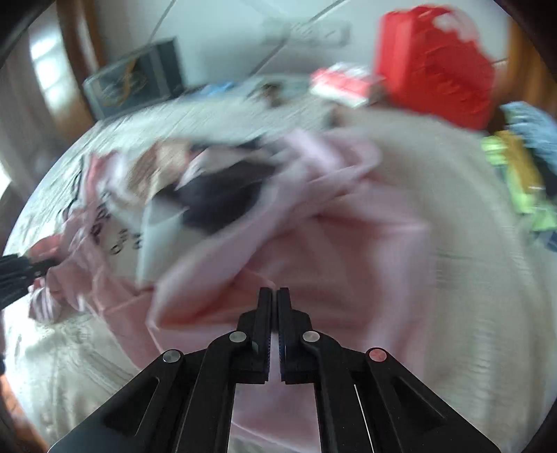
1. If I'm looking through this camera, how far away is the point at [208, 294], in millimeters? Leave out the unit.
121
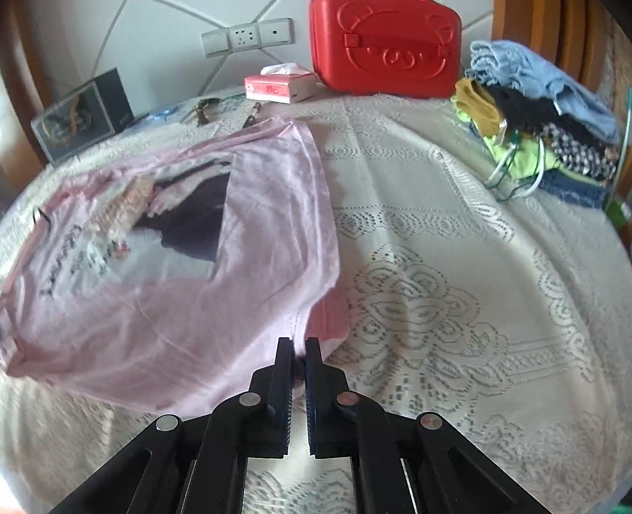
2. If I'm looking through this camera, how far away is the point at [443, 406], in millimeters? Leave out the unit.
139
